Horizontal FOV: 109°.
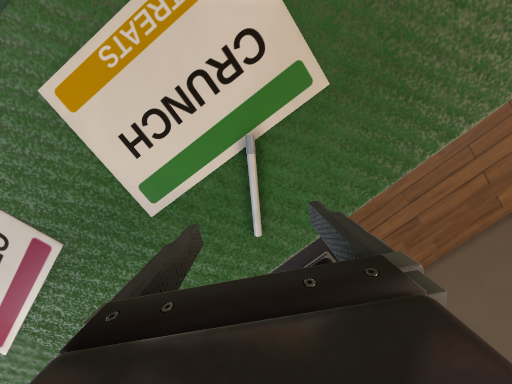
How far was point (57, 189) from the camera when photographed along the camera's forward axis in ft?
0.902

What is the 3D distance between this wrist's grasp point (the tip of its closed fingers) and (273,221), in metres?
0.110

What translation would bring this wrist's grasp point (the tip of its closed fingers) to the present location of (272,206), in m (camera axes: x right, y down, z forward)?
(0.027, -0.010, 0.099)

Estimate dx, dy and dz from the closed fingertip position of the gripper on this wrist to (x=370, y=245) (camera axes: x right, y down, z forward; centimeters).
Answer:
(5.9, -0.5, -9.1)

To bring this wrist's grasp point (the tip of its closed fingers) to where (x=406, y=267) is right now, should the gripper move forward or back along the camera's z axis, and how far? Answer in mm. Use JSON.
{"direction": "back", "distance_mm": 111}

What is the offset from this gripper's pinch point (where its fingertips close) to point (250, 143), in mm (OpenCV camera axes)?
(-6, -97, 64)

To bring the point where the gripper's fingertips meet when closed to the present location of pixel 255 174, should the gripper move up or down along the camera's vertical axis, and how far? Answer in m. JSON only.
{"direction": "up", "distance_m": 0.057}

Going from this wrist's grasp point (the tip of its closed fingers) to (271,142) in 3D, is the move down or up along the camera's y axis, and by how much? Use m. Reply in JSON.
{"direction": "up", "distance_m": 0.103}

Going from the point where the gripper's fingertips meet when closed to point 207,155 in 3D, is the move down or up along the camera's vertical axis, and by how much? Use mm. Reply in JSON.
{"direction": "up", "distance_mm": 84}

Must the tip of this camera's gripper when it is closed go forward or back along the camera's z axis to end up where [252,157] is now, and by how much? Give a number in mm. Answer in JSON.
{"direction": "forward", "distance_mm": 70}

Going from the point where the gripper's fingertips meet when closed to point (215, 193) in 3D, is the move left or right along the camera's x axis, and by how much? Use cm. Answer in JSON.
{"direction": "left", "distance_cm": 6.0}

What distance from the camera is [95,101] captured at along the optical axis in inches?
9.67

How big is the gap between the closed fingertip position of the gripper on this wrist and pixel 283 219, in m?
0.114

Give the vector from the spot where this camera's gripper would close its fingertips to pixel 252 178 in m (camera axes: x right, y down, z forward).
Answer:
(-0.003, -0.051, 0.077)

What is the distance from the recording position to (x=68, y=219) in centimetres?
28.6

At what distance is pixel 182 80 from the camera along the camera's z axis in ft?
0.788

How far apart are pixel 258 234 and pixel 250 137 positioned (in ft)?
0.468

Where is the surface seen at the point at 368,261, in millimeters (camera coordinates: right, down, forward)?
(41, 25, 66)
